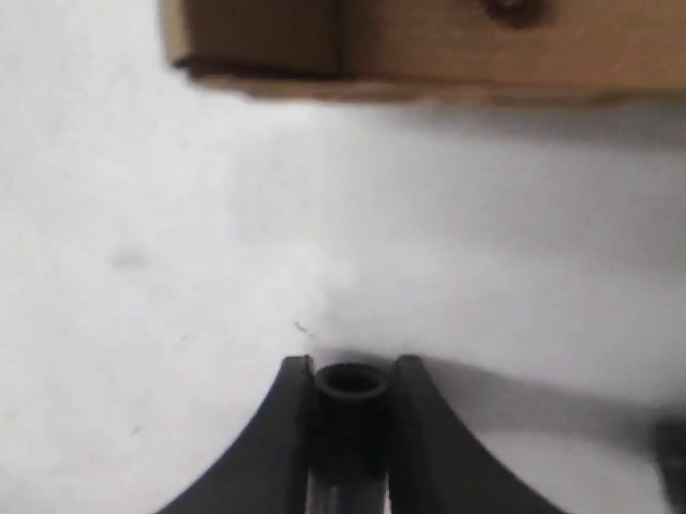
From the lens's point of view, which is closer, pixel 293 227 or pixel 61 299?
pixel 293 227

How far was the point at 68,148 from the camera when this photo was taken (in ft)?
0.424

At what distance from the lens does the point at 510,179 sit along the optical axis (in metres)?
0.103

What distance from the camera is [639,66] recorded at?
90 mm

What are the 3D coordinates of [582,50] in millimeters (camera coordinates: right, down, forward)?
(40, -32, 92)

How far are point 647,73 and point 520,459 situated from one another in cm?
8.1

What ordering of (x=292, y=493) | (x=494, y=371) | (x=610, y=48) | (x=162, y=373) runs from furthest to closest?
(x=162, y=373), (x=494, y=371), (x=610, y=48), (x=292, y=493)

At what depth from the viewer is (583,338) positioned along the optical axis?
10.6 cm

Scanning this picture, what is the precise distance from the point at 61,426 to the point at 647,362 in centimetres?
15.3

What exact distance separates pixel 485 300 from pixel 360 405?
0.033 m

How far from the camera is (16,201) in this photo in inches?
5.43

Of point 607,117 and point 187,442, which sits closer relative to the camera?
point 607,117

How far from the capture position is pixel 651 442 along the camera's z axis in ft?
0.351

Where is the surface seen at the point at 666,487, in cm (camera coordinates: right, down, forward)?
(6.0, 4.8, 10.1)

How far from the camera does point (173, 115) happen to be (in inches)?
4.69

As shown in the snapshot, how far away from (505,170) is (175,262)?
0.259 feet

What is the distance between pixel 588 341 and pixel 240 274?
0.249ft

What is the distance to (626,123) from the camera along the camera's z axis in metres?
0.095

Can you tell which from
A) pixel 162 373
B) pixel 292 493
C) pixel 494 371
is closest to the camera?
pixel 292 493

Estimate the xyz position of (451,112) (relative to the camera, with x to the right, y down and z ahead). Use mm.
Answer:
(20, -24, 103)

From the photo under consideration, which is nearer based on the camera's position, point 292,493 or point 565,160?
point 292,493

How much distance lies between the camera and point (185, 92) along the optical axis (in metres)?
0.117
